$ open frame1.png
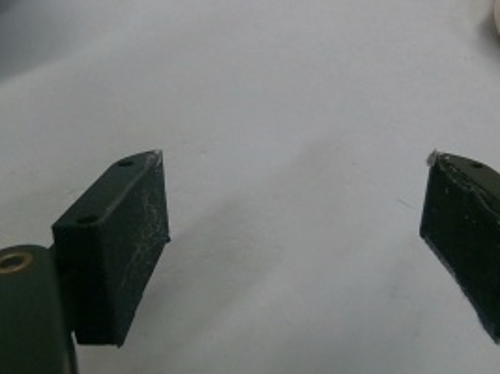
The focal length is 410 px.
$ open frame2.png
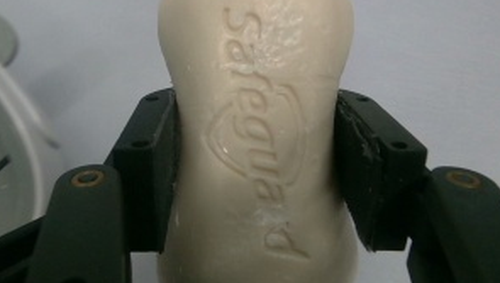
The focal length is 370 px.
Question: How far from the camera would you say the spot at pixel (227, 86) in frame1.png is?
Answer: 155 mm

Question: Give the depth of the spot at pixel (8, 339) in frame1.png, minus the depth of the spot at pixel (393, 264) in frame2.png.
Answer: -115 mm

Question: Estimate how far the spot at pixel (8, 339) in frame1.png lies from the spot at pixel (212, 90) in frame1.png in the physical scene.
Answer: 114 mm

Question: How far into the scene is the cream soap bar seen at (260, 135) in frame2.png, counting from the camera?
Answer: 77 mm

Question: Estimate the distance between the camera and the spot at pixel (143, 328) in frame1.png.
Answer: 118 mm

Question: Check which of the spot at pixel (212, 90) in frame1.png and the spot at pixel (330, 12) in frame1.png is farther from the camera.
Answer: The spot at pixel (330, 12) in frame1.png

